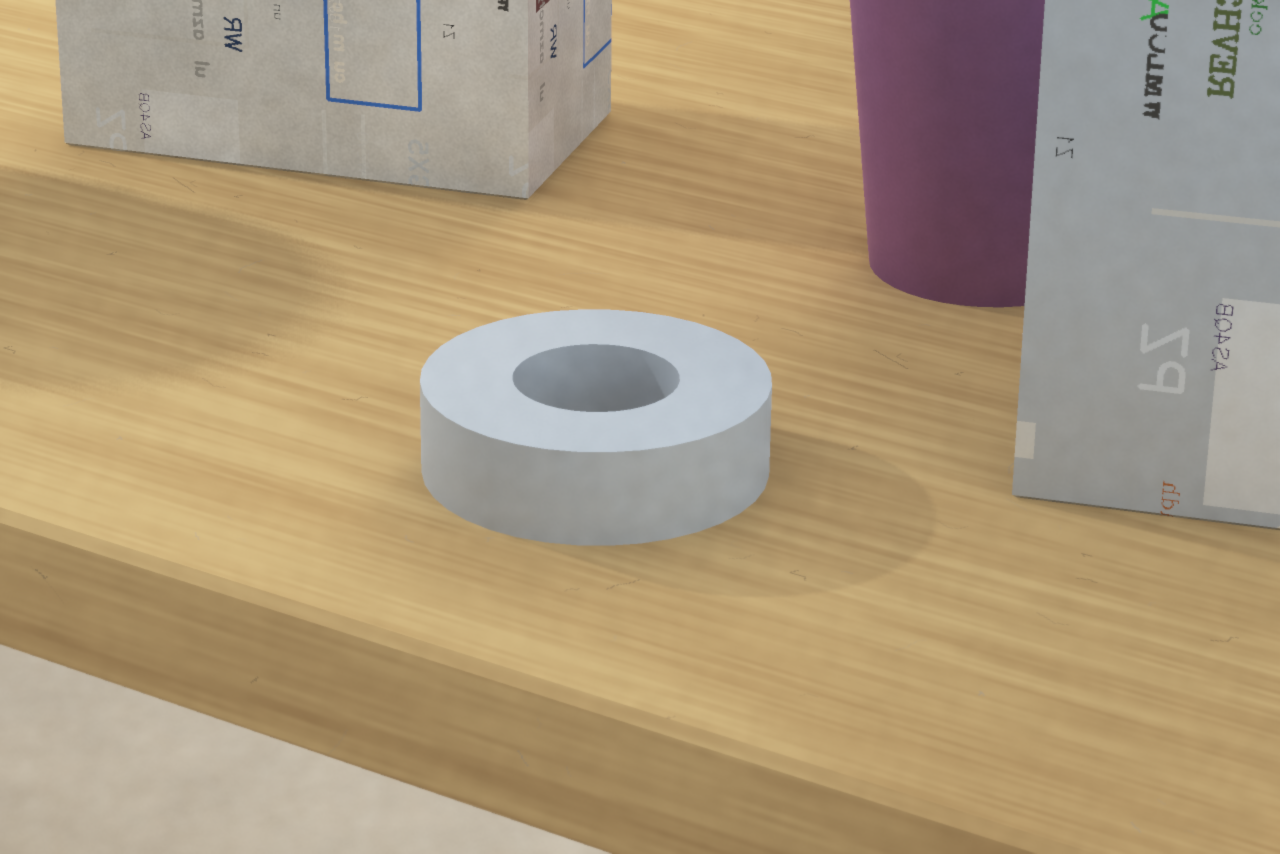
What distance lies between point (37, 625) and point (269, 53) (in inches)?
7.76

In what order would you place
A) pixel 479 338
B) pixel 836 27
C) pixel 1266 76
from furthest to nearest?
pixel 836 27, pixel 479 338, pixel 1266 76

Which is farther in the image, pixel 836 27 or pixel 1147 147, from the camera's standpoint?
pixel 836 27

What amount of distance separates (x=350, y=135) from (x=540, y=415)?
18.1 cm

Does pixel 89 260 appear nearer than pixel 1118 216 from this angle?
No

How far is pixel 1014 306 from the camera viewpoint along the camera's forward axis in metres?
0.706

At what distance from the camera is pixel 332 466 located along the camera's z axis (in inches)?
24.75

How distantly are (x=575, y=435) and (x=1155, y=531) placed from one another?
0.110 m

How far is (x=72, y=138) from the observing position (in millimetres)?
789

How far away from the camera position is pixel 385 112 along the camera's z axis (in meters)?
0.762

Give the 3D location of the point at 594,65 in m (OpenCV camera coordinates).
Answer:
(-0.011, -0.088, 0.797)

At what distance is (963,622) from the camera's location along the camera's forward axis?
57.4cm

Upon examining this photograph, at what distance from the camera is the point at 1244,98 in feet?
1.890

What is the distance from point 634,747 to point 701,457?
0.073 metres

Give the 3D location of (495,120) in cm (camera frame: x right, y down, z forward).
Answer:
(-3.3, -7.1, 75.4)

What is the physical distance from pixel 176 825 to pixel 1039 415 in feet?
3.601

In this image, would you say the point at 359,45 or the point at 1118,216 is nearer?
the point at 1118,216

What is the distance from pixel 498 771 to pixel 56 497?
110 mm

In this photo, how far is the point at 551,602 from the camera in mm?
579

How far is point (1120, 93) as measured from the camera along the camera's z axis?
1.908ft

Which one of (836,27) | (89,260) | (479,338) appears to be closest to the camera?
(479,338)

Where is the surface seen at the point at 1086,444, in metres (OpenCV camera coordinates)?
(0.084, 0.003, 0.611)

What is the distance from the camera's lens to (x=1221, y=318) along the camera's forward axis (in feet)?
1.948
